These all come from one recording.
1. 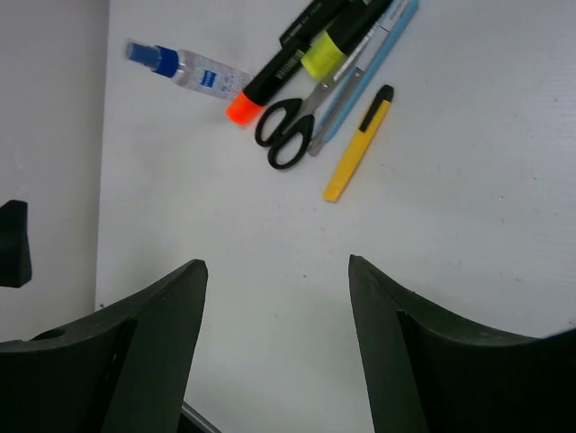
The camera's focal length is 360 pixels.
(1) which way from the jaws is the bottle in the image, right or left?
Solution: left
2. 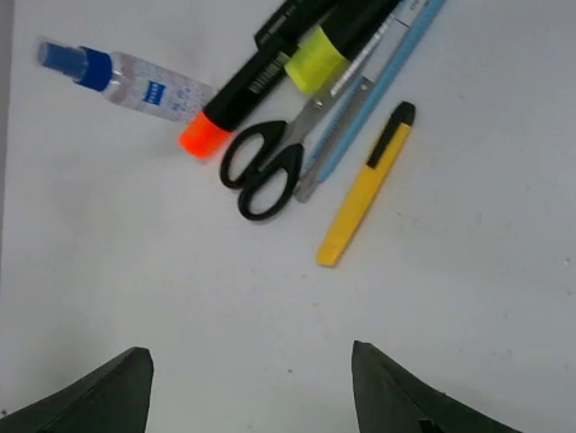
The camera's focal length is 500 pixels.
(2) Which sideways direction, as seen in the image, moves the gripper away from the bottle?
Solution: right
